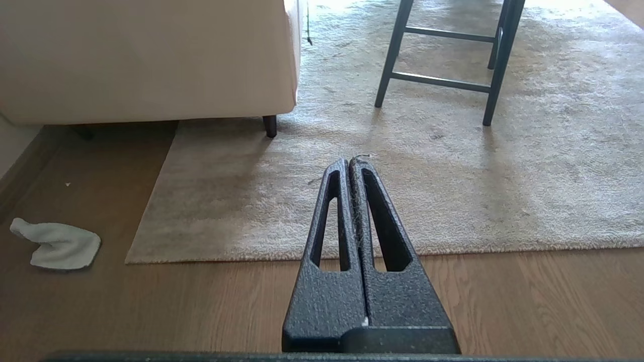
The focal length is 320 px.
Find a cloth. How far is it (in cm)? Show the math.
Position in the image: (57, 244)
Edge pixels: (51, 269), (56, 223)
Size in pixels = √((56 − 51)² + (269 − 223)²) = 46 px
Physical size ≈ 11.7 cm
Depth = focal length × physical size / size in pixels = 320 × 11.7 / 46 = 81.4 cm
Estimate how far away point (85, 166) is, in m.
1.048
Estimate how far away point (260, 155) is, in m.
1.038
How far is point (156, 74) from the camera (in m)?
0.832
